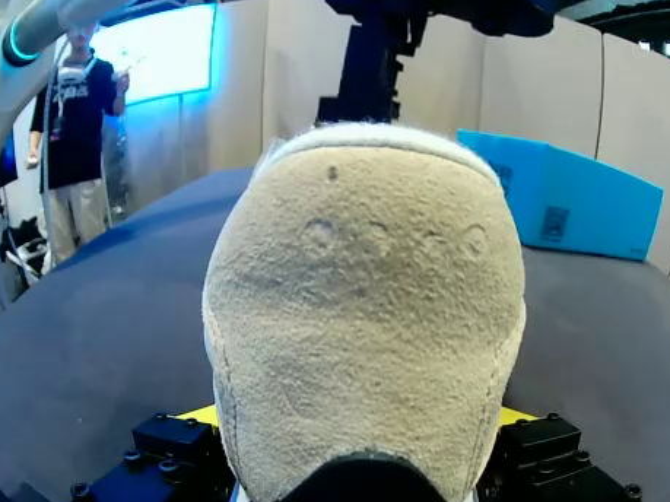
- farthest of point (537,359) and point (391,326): Point (537,359)
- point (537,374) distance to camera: 150 mm
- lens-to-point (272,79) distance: 1746 mm
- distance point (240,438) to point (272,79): 2085 mm
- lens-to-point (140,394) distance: 137 mm
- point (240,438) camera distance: 58 mm
